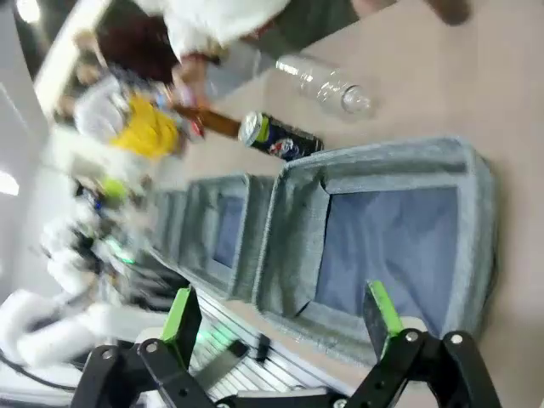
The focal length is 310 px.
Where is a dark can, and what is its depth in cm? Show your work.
Location: (263, 132)
Edges: (274, 155), (286, 125)
Span in the image = √((286 - 274)² + (155 - 125)²) = 32 px
True span ≈ 5.0 cm
Depth = focal length × true span / span in the image = 310 × 5.0 / 32 = 48.4 cm
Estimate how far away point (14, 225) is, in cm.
345.5
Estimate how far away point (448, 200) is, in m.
0.30
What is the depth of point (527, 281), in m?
0.21
